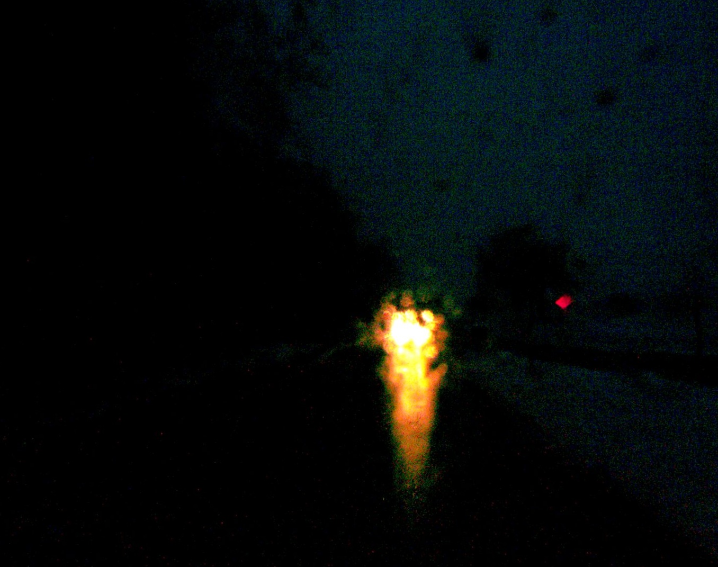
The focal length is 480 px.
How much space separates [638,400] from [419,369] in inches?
350

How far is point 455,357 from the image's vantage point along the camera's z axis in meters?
21.3

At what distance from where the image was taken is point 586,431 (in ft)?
21.3

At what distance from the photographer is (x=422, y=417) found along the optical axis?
8.55m

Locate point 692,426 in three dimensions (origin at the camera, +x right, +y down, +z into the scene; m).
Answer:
(4.30, 1.83, 6.14)

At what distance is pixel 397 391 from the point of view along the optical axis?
11.9m

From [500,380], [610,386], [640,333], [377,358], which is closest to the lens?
[610,386]

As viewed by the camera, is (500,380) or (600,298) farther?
(600,298)

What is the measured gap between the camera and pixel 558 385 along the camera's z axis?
33.6 feet

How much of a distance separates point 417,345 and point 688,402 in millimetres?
22879

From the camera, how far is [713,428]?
5.96 m

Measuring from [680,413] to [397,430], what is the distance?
406 centimetres

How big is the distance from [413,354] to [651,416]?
55.5 feet

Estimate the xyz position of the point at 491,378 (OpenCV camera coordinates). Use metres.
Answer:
(3.50, 2.45, 12.42)

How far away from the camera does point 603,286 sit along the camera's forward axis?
26090 mm

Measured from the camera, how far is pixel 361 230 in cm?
5341

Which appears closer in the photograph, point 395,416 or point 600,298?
point 395,416

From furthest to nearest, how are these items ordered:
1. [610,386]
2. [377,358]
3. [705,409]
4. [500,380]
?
[377,358] → [500,380] → [610,386] → [705,409]

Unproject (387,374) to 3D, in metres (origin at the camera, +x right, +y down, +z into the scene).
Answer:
(1.01, 2.99, 15.69)

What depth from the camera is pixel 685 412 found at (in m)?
6.85

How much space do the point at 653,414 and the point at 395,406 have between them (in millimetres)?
4455

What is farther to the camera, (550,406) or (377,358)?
(377,358)

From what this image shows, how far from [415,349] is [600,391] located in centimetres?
1823
